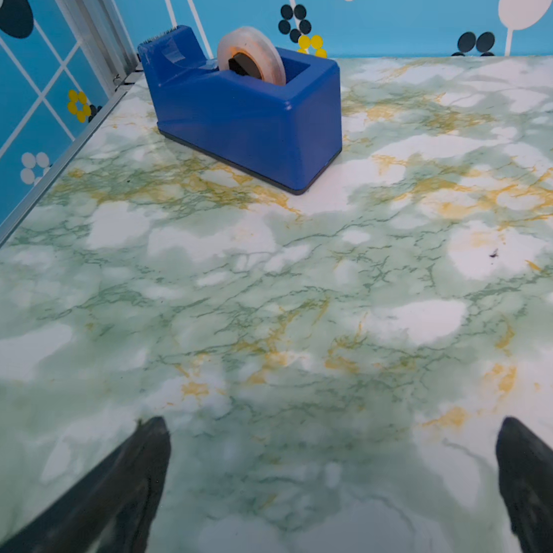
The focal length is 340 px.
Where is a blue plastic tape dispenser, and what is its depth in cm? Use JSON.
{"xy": [247, 113], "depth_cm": 23.2}
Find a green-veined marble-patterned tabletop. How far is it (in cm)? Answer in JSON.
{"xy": [348, 299], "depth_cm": 20.0}
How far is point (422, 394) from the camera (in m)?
0.17
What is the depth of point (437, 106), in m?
0.33
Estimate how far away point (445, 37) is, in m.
0.41
